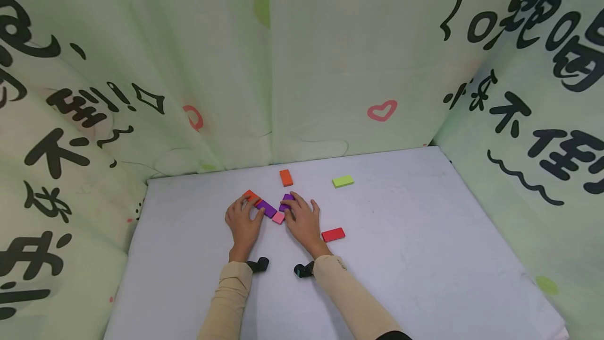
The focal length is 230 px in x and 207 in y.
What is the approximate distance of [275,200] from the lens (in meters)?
0.684

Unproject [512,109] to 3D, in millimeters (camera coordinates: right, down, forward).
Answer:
(498, -152, 523)

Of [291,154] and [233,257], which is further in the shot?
[291,154]

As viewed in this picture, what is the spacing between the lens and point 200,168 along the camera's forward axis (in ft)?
2.428

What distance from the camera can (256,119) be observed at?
0.609 m

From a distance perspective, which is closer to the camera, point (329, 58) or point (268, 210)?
point (329, 58)

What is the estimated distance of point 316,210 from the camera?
663mm

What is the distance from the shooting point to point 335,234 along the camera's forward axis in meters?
0.621

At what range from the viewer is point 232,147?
683 millimetres

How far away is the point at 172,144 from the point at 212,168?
0.475ft

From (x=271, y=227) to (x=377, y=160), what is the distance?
42.4 centimetres

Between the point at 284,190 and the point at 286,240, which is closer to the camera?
the point at 286,240

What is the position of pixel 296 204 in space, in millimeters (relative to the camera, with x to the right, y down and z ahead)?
(8, 107, 643)

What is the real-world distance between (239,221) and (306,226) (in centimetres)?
17.6

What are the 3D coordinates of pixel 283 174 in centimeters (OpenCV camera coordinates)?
(-3.4, 1.8, 74.3)

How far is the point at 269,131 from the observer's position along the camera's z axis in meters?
0.649

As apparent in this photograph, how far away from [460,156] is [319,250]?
0.545 metres

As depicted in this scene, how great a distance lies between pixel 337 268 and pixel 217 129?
1.586 feet

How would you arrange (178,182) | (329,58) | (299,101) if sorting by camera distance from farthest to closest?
(178,182), (299,101), (329,58)

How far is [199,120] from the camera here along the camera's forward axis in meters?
0.598

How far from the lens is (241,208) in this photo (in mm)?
638

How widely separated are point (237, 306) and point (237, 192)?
1.111 feet

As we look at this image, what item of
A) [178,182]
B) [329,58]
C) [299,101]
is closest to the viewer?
[329,58]
